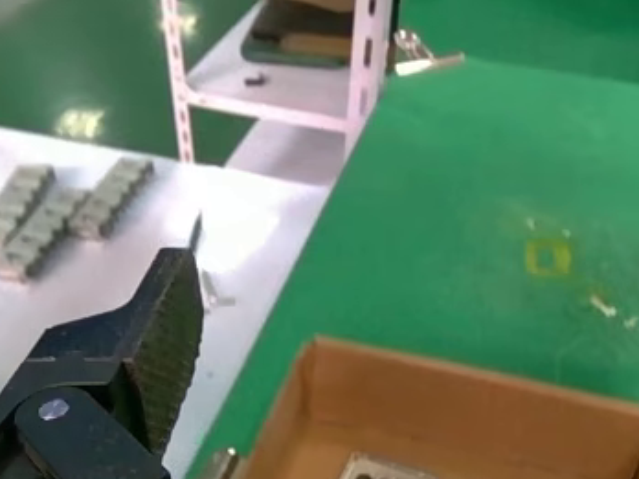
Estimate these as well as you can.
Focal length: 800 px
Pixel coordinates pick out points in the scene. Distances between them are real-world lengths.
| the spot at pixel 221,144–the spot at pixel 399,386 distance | 69.5 inches |
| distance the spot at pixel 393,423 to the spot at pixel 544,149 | 12.1 inches |
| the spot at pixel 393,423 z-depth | 16.2 inches |
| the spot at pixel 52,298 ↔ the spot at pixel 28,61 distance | 77.7 inches |
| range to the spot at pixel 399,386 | 15.6 inches |
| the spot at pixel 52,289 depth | 26.3 inches |
